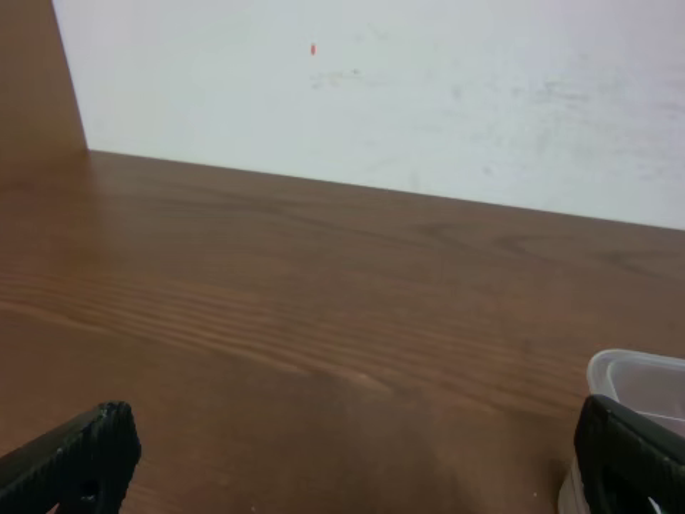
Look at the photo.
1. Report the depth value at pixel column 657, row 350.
The camera is separated from pixel column 657, row 350 by 36.8 centimeters.
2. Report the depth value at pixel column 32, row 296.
The camera is separated from pixel column 32, row 296 by 39.4 centimeters.
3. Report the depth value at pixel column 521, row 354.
The camera is separated from pixel column 521, row 354 by 35.8 centimeters.
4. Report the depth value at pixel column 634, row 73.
The camera is separated from pixel column 634, row 73 by 48.2 centimeters.
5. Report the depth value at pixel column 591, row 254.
The camera is separated from pixel column 591, row 254 by 49.3 centimeters.
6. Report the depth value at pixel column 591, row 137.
The camera is separated from pixel column 591, row 137 by 52.3 centimeters.
